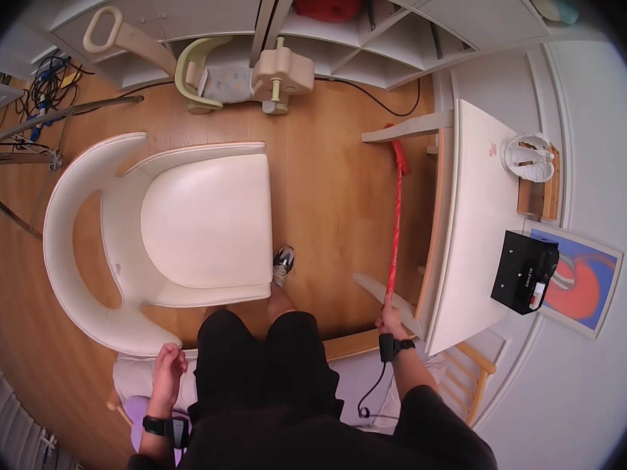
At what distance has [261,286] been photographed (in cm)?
81.0

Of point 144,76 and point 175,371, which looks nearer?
point 175,371

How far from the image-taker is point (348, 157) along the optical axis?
127.0 cm

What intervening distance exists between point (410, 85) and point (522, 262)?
1.256 meters

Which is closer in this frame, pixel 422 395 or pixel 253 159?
pixel 422 395

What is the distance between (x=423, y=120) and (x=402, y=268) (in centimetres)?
103.8

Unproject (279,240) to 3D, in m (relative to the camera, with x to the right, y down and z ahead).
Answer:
(-0.186, 0.029, 1.297)

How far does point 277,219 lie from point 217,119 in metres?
0.611

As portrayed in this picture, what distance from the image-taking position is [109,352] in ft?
3.412

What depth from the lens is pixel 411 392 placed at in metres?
0.331

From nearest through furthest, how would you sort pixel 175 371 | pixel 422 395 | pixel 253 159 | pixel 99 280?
pixel 422 395, pixel 175 371, pixel 253 159, pixel 99 280

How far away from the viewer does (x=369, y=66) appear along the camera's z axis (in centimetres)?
109.4

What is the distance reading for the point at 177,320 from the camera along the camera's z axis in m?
1.122

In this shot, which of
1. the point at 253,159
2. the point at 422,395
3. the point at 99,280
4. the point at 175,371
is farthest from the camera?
the point at 99,280

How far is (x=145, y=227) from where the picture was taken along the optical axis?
2.156 ft

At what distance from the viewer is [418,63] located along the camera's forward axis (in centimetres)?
88.1

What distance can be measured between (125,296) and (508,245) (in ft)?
4.742

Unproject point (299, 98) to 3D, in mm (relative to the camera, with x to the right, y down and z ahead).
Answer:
(-69, -716, 1118)

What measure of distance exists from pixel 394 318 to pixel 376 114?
3.843 ft

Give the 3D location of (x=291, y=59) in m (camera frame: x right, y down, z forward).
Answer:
(-0.071, -0.621, 0.684)

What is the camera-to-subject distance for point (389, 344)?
0.508m

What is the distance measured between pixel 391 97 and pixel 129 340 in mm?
1716
